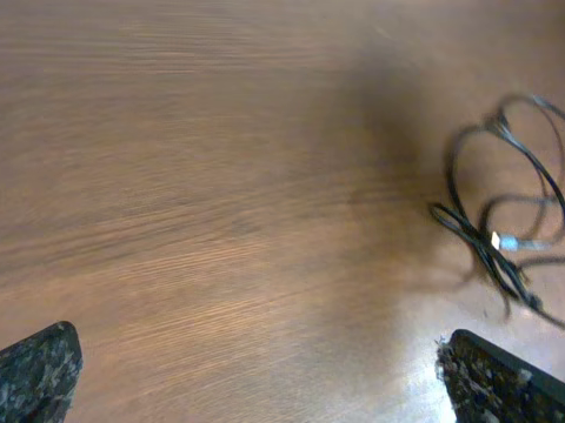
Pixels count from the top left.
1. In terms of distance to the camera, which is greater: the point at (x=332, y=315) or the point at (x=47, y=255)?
The point at (x=332, y=315).
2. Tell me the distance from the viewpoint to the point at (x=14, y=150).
0.292 meters.
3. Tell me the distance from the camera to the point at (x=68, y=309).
0.272 meters.
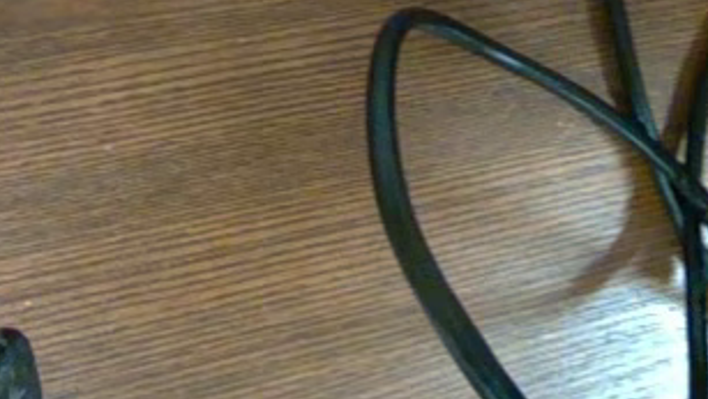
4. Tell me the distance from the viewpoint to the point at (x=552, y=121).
0.211 meters.
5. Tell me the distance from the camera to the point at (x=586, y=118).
0.213 meters.
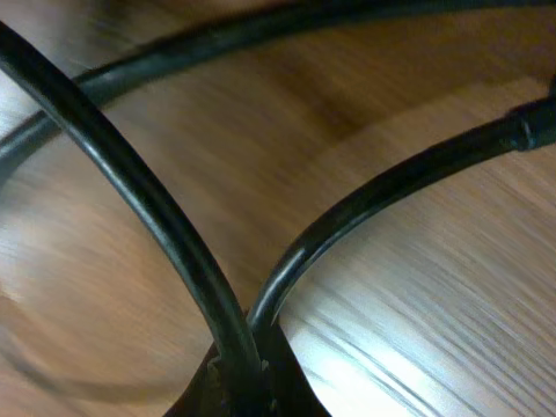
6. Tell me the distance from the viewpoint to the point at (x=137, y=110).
0.082 meters.
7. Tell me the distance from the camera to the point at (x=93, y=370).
0.114 meters.
